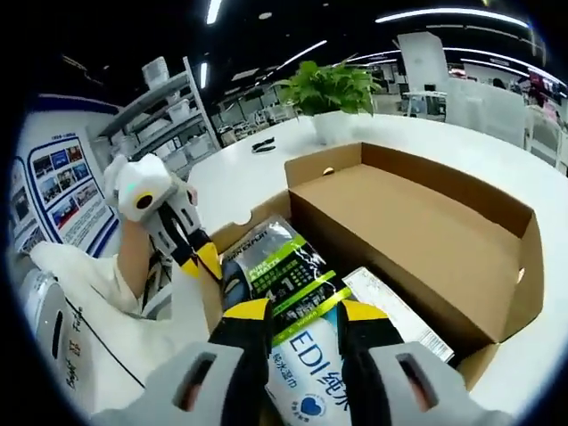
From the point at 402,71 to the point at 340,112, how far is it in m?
4.928

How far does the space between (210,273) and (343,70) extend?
667mm

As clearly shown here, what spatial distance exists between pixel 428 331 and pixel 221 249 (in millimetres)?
259

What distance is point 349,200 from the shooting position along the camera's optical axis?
210mm

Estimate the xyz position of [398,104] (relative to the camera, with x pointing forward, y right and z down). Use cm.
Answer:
(351.5, 281.9, -279.4)

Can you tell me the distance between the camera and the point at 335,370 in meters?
0.093

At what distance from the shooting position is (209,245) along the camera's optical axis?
0.223m

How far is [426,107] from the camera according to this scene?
7.980ft

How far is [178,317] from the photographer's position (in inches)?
10.04

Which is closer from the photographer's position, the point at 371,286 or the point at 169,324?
the point at 371,286

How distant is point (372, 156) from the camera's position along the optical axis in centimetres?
28.2

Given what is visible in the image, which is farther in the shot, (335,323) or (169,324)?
(169,324)

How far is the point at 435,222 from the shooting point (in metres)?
0.143

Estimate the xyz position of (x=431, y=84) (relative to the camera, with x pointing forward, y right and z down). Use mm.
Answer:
(2580, 3386, -3134)

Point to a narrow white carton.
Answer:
[391,311]

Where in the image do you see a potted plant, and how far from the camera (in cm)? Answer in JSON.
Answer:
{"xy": [333, 93], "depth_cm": 50.6}

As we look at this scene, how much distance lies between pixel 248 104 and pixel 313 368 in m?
5.823

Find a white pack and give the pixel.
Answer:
[310,378]

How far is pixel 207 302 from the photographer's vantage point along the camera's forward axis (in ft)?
0.534
